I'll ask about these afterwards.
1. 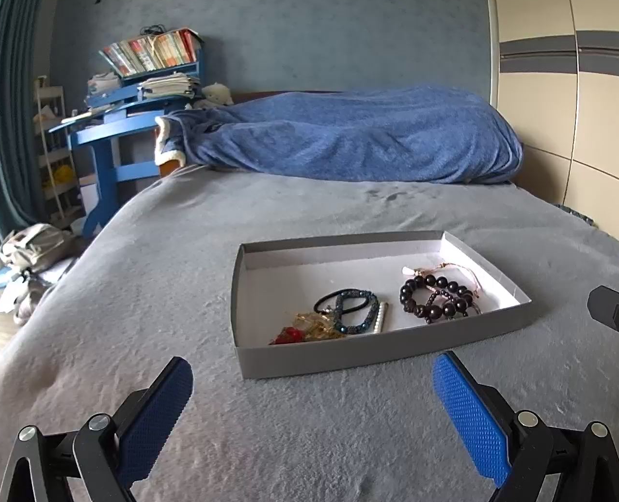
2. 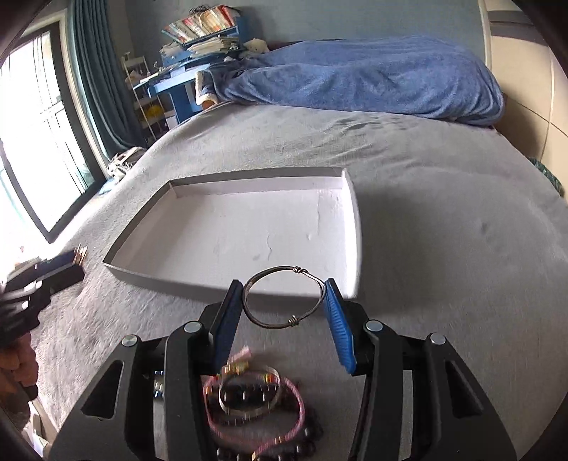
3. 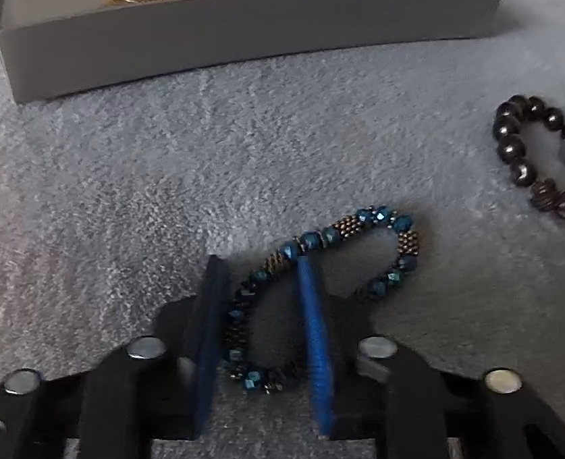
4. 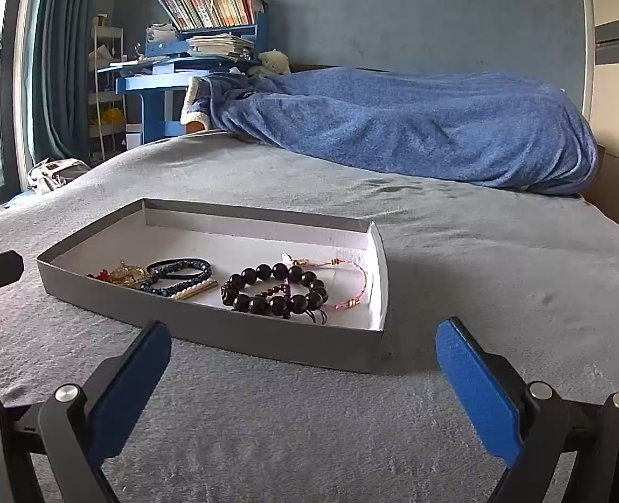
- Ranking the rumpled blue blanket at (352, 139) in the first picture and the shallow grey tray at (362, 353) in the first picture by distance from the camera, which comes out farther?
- The rumpled blue blanket.
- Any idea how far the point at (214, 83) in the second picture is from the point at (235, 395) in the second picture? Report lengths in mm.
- It's about 1097 mm.
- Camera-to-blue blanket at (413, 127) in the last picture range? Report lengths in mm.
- I'd say 902 mm.
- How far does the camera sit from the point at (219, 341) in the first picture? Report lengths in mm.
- Close to 256 mm.
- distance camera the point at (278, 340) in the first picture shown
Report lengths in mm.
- Maybe 247 mm.
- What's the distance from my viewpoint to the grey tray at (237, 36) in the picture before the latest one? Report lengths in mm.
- Approximately 158 mm.
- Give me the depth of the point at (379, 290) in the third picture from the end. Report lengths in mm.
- Close to 182 mm.
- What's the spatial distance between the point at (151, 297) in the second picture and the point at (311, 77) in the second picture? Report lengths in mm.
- About 924 mm, straight-line.
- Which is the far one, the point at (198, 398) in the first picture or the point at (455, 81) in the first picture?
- The point at (455, 81) in the first picture lies farther out.
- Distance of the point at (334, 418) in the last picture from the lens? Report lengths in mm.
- 172 mm from the camera.
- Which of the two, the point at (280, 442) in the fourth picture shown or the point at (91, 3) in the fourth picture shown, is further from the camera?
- That would be the point at (91, 3) in the fourth picture shown.
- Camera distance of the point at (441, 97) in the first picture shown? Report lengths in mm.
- Roughly 1088 mm.
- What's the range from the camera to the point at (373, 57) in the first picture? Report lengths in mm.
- About 1535 mm from the camera.
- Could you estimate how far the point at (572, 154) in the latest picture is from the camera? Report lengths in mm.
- That's 691 mm.
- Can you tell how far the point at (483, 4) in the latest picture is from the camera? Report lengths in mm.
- Estimated at 1236 mm.
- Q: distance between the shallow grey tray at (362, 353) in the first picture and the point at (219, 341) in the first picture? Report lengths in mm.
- approx 130 mm
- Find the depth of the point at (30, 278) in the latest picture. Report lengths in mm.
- That's 252 mm.
